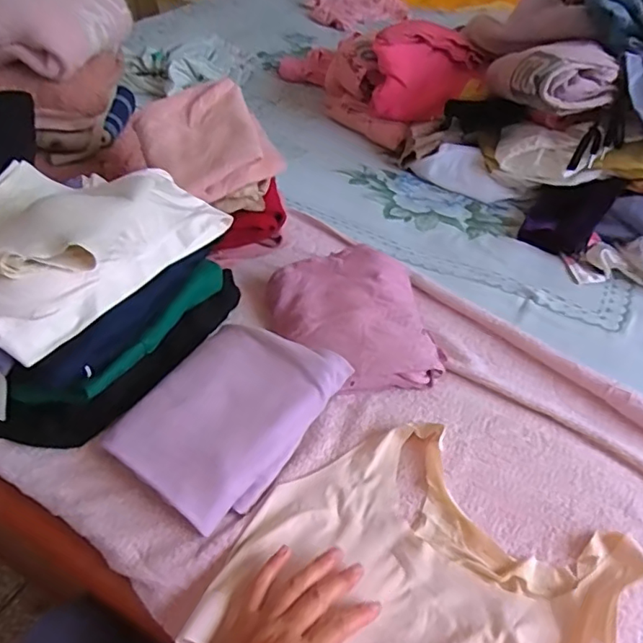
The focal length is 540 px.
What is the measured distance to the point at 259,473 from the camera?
51.4 centimetres

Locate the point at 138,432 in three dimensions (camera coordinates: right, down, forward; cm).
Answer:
(-18.0, 11.0, 53.1)

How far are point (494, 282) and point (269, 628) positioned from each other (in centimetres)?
55.9

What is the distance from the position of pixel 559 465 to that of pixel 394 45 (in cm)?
80.3

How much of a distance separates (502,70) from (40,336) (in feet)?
2.721

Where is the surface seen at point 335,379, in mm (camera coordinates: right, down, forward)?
(15, 61, 565)

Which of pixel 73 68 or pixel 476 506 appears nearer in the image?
pixel 476 506

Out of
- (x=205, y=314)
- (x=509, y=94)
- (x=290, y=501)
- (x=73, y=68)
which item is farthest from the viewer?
(x=509, y=94)

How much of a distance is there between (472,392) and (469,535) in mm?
183

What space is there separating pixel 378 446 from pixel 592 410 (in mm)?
259

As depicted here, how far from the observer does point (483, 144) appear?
102.5cm

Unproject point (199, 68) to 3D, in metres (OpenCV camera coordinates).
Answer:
(-0.285, -0.590, 1.272)

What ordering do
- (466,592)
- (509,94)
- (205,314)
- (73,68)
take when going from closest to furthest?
(466,592) → (205,314) → (73,68) → (509,94)

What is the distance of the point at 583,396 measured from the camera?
24.73 inches

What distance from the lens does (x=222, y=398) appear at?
550mm

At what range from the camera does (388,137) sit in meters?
1.069

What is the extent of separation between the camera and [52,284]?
531 millimetres

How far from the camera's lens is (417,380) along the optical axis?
0.611 m

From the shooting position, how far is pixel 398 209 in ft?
3.070

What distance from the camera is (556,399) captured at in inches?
24.44

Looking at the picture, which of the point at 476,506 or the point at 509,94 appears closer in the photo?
the point at 476,506

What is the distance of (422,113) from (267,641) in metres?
0.935

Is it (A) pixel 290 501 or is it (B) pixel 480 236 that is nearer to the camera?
(A) pixel 290 501
